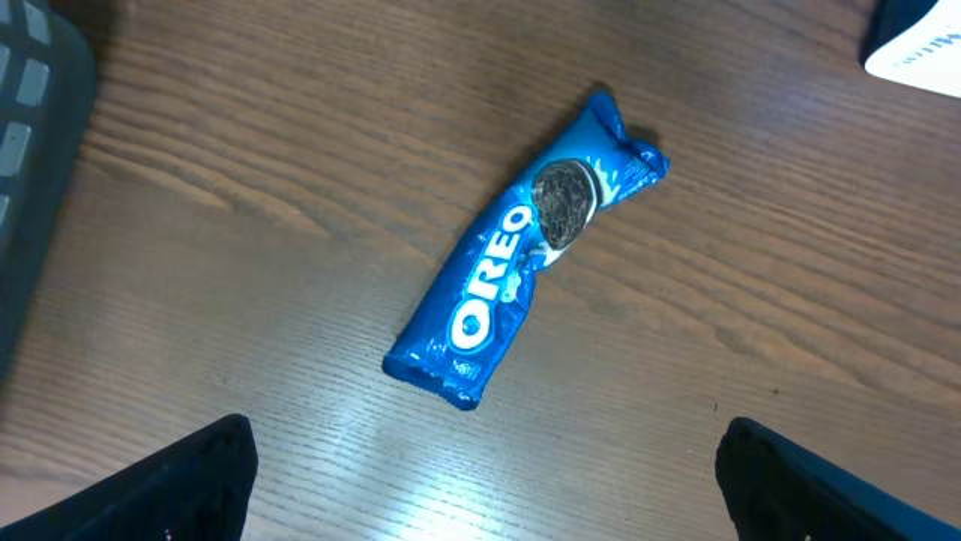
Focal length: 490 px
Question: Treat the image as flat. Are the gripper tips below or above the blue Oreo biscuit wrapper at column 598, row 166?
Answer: below

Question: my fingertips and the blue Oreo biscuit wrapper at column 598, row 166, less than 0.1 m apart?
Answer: nope

